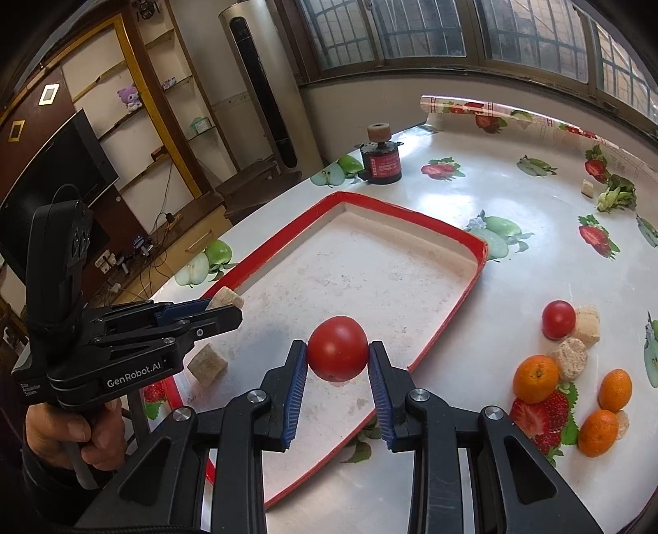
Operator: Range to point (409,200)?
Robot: 32.1 cm
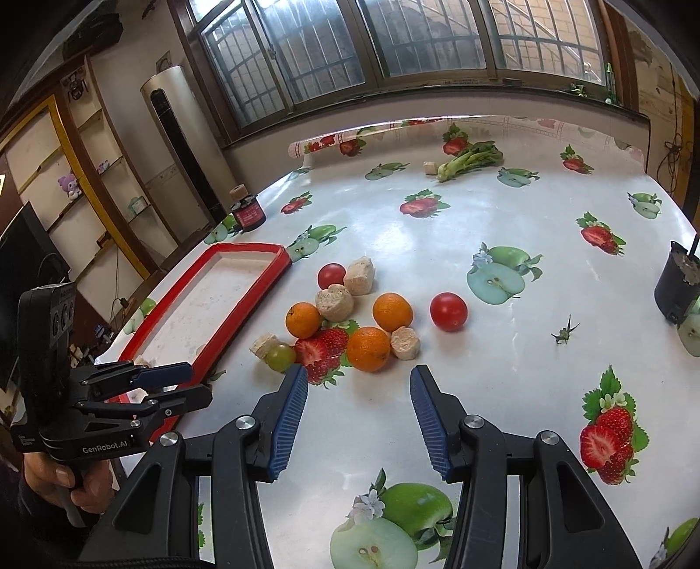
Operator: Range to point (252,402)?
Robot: 22.8 cm
